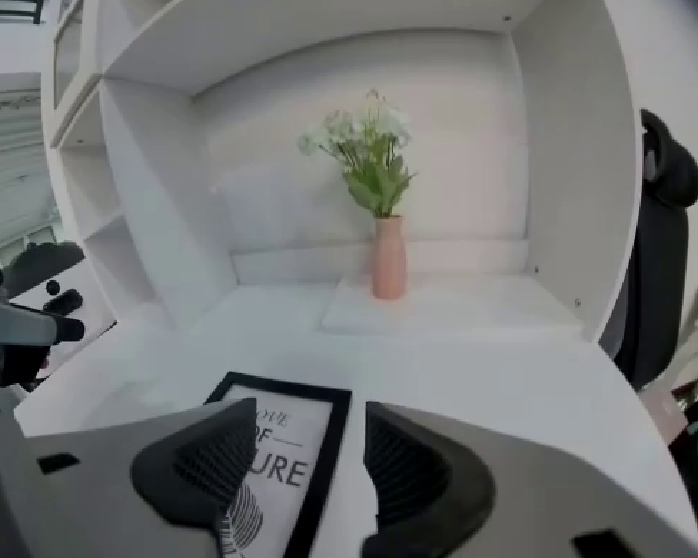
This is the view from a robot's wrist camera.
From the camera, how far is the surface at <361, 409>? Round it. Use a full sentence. Relative to the camera, the surface at <361, 409> sits at a depth of 19 centimetres.
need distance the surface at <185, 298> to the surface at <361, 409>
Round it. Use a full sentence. The surface at <361, 409> lies at a distance from the surface at <185, 298> of about 39 centimetres.
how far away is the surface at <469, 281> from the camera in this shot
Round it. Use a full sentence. The camera is separated from the surface at <469, 281> by 40 centimetres.
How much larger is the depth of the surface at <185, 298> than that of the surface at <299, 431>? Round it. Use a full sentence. From the viewpoint, the surface at <185, 298> is farther than the surface at <299, 431> by approximately 19 centimetres.
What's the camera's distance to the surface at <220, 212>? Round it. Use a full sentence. The surface at <220, 212> is at a depth of 47 centimetres.
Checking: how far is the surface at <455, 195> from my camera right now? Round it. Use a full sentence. Along the camera's viewing axis, the surface at <455, 195> is 41 centimetres out.
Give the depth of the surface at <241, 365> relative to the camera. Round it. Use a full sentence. The camera's distance to the surface at <241, 365> comes out to 25 centimetres.
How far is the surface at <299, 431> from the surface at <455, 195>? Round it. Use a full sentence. distance from the surface at <299, 431> to the surface at <455, 195> is roughly 46 centimetres
